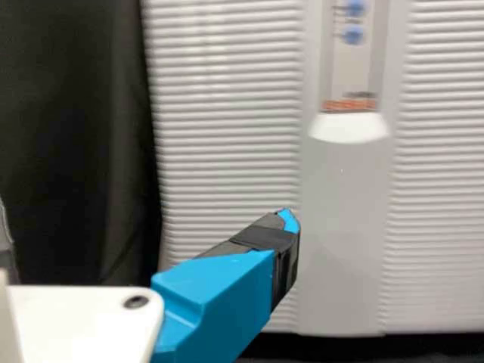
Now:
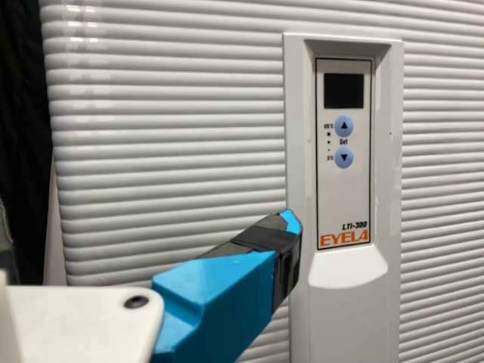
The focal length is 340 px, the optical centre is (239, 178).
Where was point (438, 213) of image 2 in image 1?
[444, 88]
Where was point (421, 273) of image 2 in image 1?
[422, 141]
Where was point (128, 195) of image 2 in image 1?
[187, 62]
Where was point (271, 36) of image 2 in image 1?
out of view
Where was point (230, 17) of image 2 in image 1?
out of view
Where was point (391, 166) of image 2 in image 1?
[397, 43]
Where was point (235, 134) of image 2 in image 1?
[260, 17]
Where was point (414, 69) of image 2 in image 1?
out of view
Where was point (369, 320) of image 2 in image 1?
[365, 172]
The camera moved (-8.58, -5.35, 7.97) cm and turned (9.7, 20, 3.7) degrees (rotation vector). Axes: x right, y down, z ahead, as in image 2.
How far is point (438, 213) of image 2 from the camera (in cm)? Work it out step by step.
In image 1: (444, 88)
Lens distortion: small
With the camera's turn undone = (444, 88) rotated by (-9.7, -20, -3.7) degrees = (299, 148)
Disparity in x = 299 − 438 = -139 px
Pixels from centre = 299 − 239 = 60 px
Depth = (focal length × move right − pixels from centre × move ahead) / disparity = (340 × (-8.58) − 60 × 7.97) / (-139) = (-2917.2 − 478.2) / (-139) = -3395.4 / (-139) = 24.4 cm
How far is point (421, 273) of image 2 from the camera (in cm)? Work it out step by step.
In image 1: (422, 141)
Lens distortion: small
With the camera's turn undone = (422, 141) rotated by (-9.7, -20, -3.7) degrees = (287, 193)
Disparity in x = 287 − 421 = -134 px
Pixels from centre = 287 − 239 = 48 px
Depth = (focal length × move right − pixels from centre × move ahead) / disparity = (340 × (-8.58) − 48 × 7.97) / (-134) = (-2917.2 − 382.56) / (-134) = -3299.76 / (-134) = 24.6 cm
